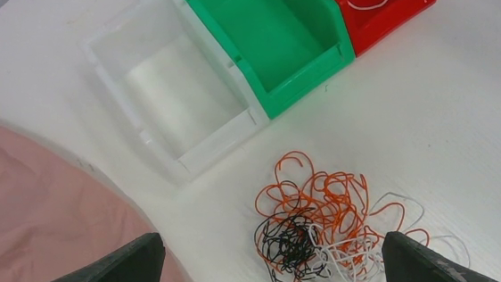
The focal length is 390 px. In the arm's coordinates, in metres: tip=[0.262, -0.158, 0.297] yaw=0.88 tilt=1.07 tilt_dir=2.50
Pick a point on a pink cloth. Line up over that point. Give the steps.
Pink cloth: pixel (7, 219)
Going straight down, the gripper lands at: (296, 253)
Error right in the picture ≈ -0.306 m
Error up in the picture ≈ 0.038 m
Picture right, in the arm's axes = (cos(yaw), sin(yaw)) = (cos(0.88), sin(0.88)) = (0.637, 0.771)
Picture up, in the arm's axes = (-sin(yaw), cos(yaw)) = (-0.771, 0.637)
Move = error right × picture right + error up × picture up = -0.306 × (0.637, 0.771) + 0.038 × (-0.771, 0.637) = (-0.224, -0.212) m
Goal = tip + move = (0.262, -0.158) + (-0.224, -0.212) = (0.038, -0.370) m
Length of the move = √((-0.224)² + (-0.212)²) = 0.308 m
Lined up before the move (within 0.02 m)? 0.308 ≥ 0.02, so no
